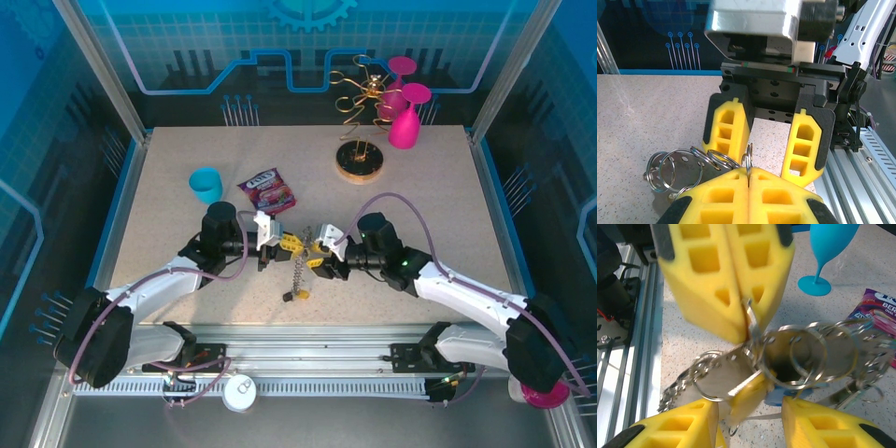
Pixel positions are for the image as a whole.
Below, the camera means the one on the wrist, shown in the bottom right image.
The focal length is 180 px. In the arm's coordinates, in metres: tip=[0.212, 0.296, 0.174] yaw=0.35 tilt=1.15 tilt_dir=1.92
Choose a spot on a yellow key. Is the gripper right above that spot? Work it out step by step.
Yellow key: pixel (748, 394)
Where the gripper would land: (749, 405)
Error right in the picture ≈ -0.001 m
Error up in the picture ≈ -0.002 m
Picture right, in the arm's axes = (cos(yaw), sin(yaw)) = (cos(0.35), sin(0.35)) = (0.939, 0.343)
Picture up, in the arm's axes = (-sin(yaw), cos(yaw)) = (-0.343, 0.939)
Move = error right × picture right + error up × picture up = -0.001 × (0.939, 0.343) + (-0.002) × (-0.343, 0.939) = (0.000, -0.002) m
Target = tip + move = (0.212, 0.296) + (0.000, -0.002) = (0.212, 0.294) m
Distance to move = √(0.000² + (-0.002)²) = 0.002 m
Lined up (within 0.02 m)? 0.002 < 0.02, so yes
